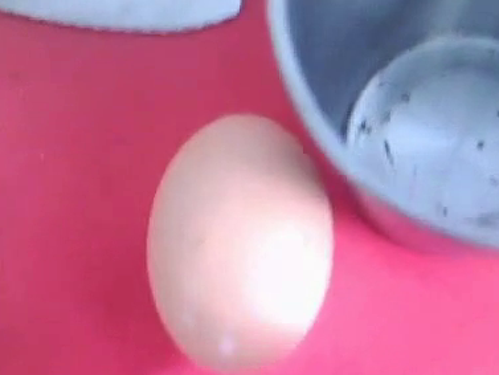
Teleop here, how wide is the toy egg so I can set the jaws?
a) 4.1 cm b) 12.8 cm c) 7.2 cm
a
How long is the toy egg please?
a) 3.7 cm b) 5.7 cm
b
